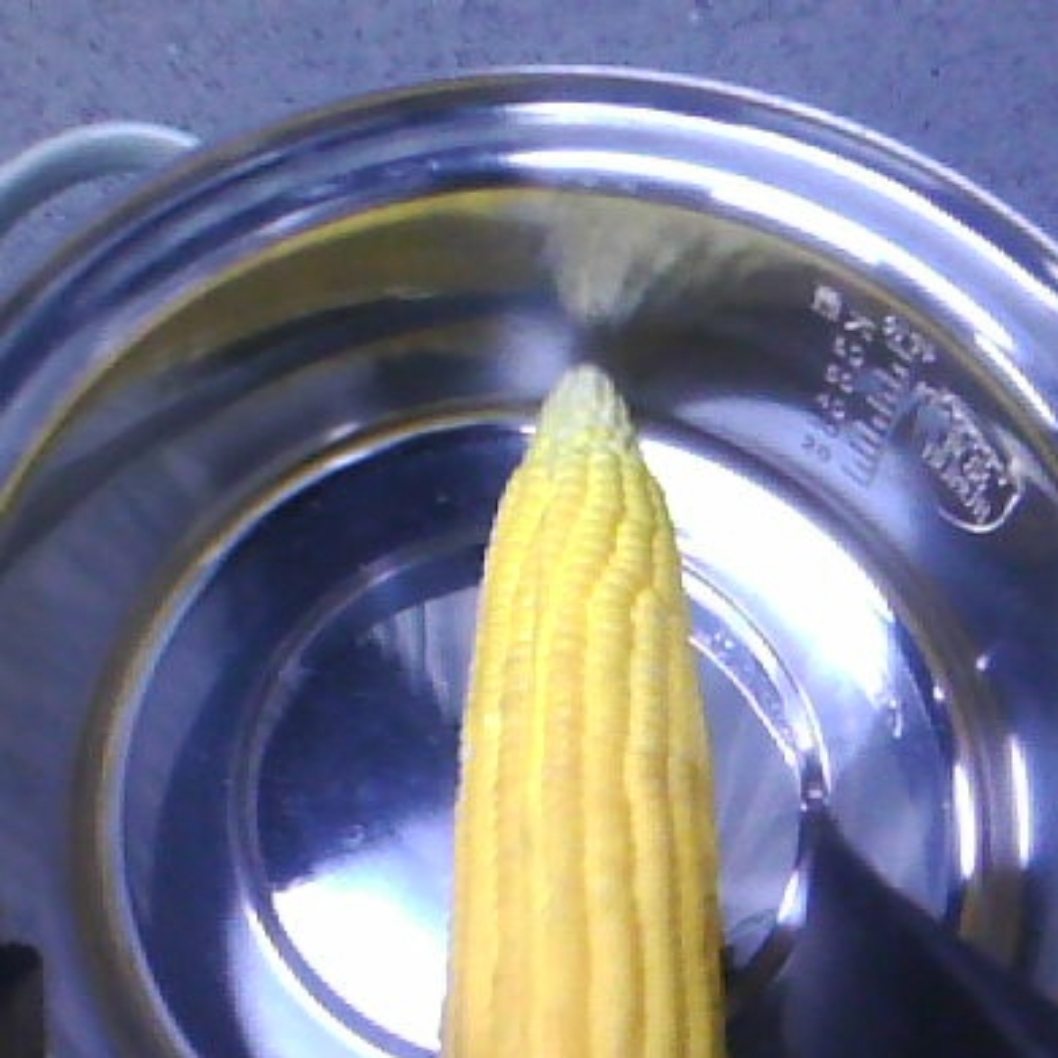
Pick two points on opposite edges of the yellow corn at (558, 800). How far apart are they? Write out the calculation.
True size ~ 4.7 cm
Endpoints: (458, 800), (713, 800)
Size in pixels = 713 - 458 = 255 px
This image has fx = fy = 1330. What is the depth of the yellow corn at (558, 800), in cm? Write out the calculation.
Depth = focal length * true size / size in pixels = 1330 * 4.7 / 255 = 24.5 cm
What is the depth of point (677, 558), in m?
0.280
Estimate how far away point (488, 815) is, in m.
0.245
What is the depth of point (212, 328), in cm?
27.2
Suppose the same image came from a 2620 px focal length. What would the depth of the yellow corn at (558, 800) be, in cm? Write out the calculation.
Depth = focal length * true size / size in pixels = 2620 * 4.7 / 255 = 48.3 cm
